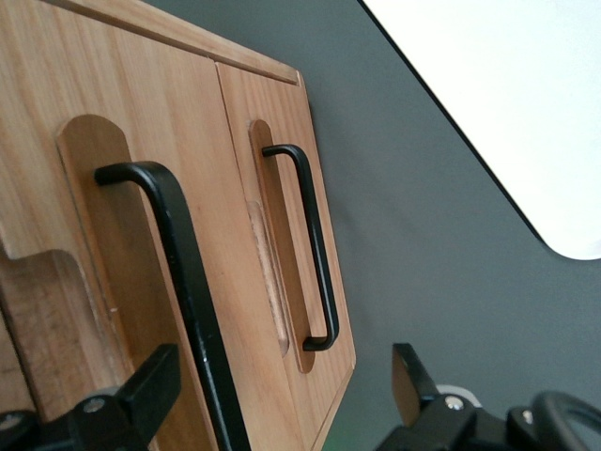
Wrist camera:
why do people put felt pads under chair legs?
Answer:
to keep the chairs from scratching the floor and making noise when they're moved.
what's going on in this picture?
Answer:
a tilted close-up of a light wooden cabinet with black handles against a grey background, with dark gripper parts along the bottom edge and a bright white panel at the top right.
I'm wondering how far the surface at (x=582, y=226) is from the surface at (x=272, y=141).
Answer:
27.9 cm
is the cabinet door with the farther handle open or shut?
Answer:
it looks shut.
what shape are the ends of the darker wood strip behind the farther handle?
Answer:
rounded
